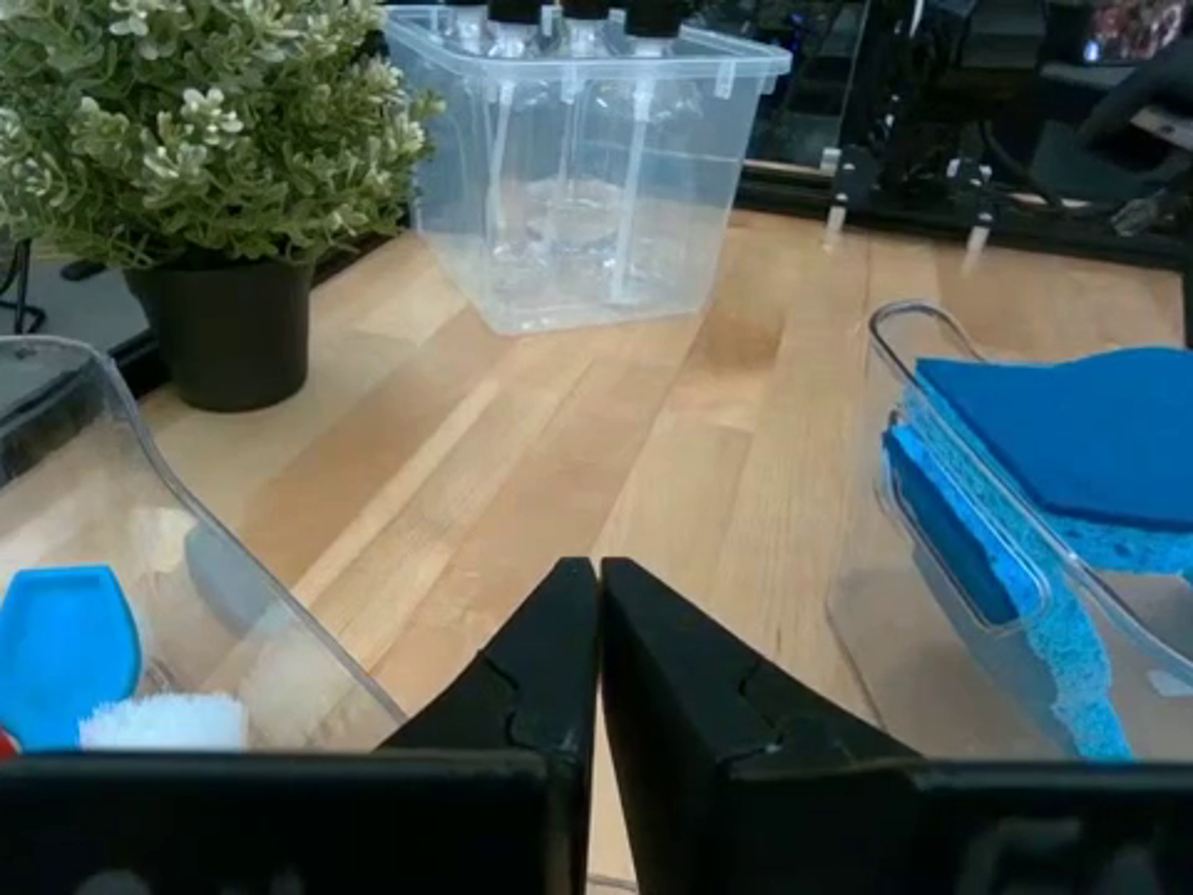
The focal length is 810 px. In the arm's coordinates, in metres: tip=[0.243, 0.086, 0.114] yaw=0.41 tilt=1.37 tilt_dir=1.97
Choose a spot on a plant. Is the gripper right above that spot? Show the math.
Plant: pixel (182, 135)
Where the gripper would land: below the image
Offset right in the image ≈ -0.127 m
Offset up in the image ≈ 0.206 m
Image right, in the arm's axes = (cos(yaw), sin(yaw)) = (cos(0.41), sin(0.41)) = (0.917, 0.399)
Image up, in the arm's axes = (-sin(yaw), cos(yaw)) = (-0.399, 0.917)
Move = offset right × image right + offset up × image up = -0.127 × (0.917, 0.399) + 0.206 × (-0.399, 0.917) = (-0.199, 0.138) m
Goal = tip + move = (0.243, 0.086) + (-0.199, 0.138) = (0.044, 0.224) m
Distance to move = √((-0.199)² + 0.138²) = 0.242 m
Lined up (within 0.02 m)? 0.242 ≥ 0.02, so no
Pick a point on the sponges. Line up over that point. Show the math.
Sponges: pixel (1114, 461)
Where the gripper would land: below the image
Offset right in the image ≈ 0.126 m
Offset up in the image ≈ 0.071 m
Image right, in the arm's axes = (cos(yaw), sin(yaw)) = (cos(0.41), sin(0.41)) = (0.917, 0.399)
Image up, in the arm's axes = (-sin(yaw), cos(yaw)) = (-0.399, 0.917)
Move = offset right × image right + offset up × image up = 0.126 × (0.917, 0.399) + 0.071 × (-0.399, 0.917) = (0.087, 0.115) m
Goal = tip + move = (0.243, 0.086) + (0.087, 0.115) = (0.330, 0.201) m
Distance to move = √(0.087² + 0.115²) = 0.144 m
Lined up before the move (within 0.02 m)? 0.144 ≥ 0.02, so no
